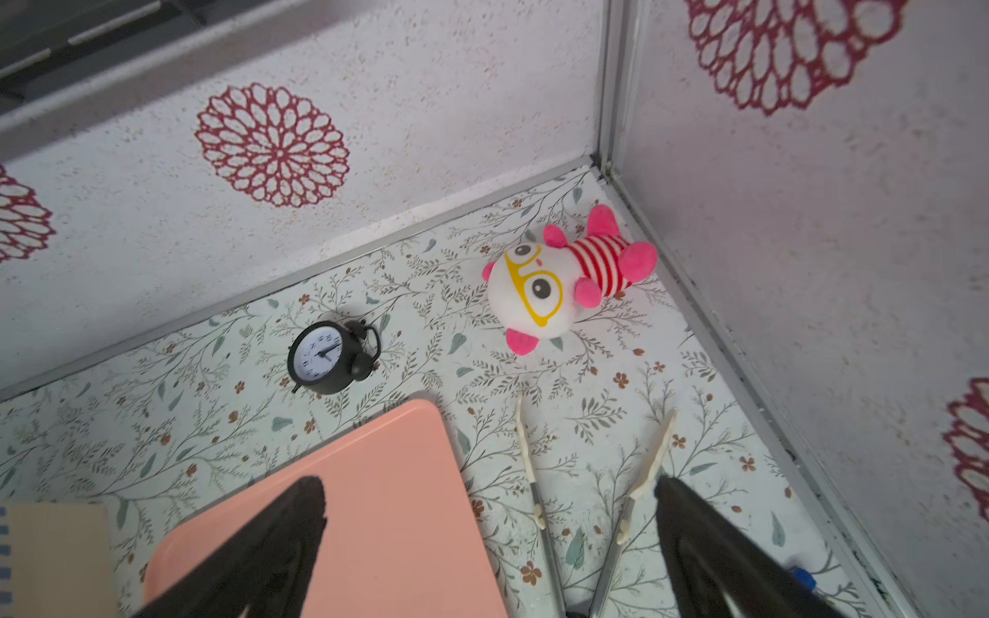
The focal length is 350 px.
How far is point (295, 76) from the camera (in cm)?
39.5
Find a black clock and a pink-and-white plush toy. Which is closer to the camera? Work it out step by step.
Black clock: pixel (331, 361), depth ≈ 45.9 cm
Pink-and-white plush toy: pixel (547, 279), depth ≈ 38.4 cm
Depths: 38.4 < 45.9
Closer: pink-and-white plush toy
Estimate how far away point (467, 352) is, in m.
0.46
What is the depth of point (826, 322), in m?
0.31
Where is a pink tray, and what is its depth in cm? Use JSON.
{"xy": [403, 556], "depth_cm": 36.2}
